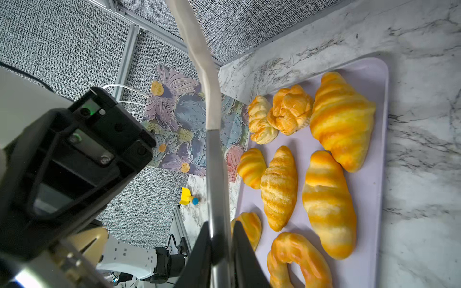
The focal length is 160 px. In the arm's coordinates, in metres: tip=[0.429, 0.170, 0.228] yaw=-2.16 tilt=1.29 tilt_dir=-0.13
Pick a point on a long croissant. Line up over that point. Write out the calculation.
Long croissant: pixel (279, 179)
Spot straight below the gripper: (370, 237)
Offset right in the image ≈ -0.083 m
Offset up in the image ≈ 0.085 m
Image right, in the arm's axes = (cos(yaw), sin(yaw)) = (cos(-2.16), sin(-2.16)) = (-0.556, -0.831)
Image up, in the arm's axes = (-sin(yaw), cos(yaw)) = (0.831, -0.556)
Move = offset right * image right + offset up * image up = -0.083 * (-0.556, -0.831) + 0.085 * (0.831, -0.556) = (0.117, 0.022) m
New position = tip + move = (0.429, 0.170) + (0.117, 0.022) = (0.546, 0.192) m
Length of the move = sqrt(0.117^2 + 0.022^2) = 0.119 m
Lined up before the move (within 0.02 m)? 0.119 >= 0.02, so no
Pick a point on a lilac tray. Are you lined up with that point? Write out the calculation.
Lilac tray: pixel (365, 73)
Spot straight below the gripper: (370, 237)
Offset right in the image ≈ 0.079 m (measured parallel to the ground, though from here the point appears left of the landing spot)
Offset up in the image ≈ 0.192 m
Image right, in the arm's axes = (cos(yaw), sin(yaw)) = (cos(-2.16), sin(-2.16)) = (-0.556, -0.831)
Image up, in the arm's axes = (-sin(yaw), cos(yaw)) = (0.831, -0.556)
Move = offset right * image right + offset up * image up = 0.079 * (-0.556, -0.831) + 0.192 * (0.831, -0.556) = (0.116, -0.172) m
New position = tip + move = (0.429, 0.170) + (0.116, -0.172) = (0.545, -0.002) m
Length of the move = sqrt(0.116^2 + (-0.172)^2) = 0.207 m
Lined up (within 0.02 m)? 0.207 >= 0.02, so no
